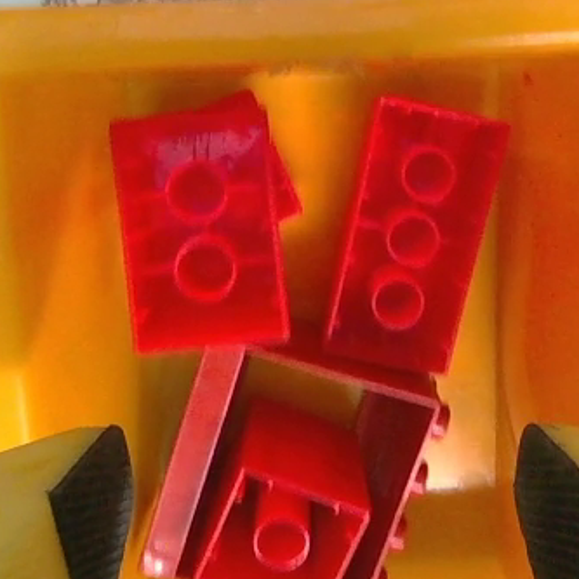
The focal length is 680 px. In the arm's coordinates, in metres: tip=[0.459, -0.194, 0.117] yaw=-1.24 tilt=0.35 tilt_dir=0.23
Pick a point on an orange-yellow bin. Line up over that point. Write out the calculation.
Orange-yellow bin: at (305, 19)
Where the gripper would land: (309, 300)
Offset right in the picture: about -0.001 m
Offset up in the picture: about 0.062 m
Picture right, in the arm's axes = (cos(yaw), sin(yaw)) = (cos(-1.24), sin(-1.24)) = (0.325, -0.946)
Picture up, in the arm's axes = (-sin(yaw), cos(yaw)) = (0.946, 0.325)
Move = offset right * picture right + offset up * picture up = -0.001 * (0.325, -0.946) + 0.062 * (0.946, 0.325) = (0.058, 0.021) m
Target = tip + move = (0.459, -0.194) + (0.058, 0.021) = (0.517, -0.173) m
Length of the move = sqrt(0.058^2 + 0.021^2) = 0.062 m
Lined up before the move (within 0.02 m)? 0.062 >= 0.02, so no
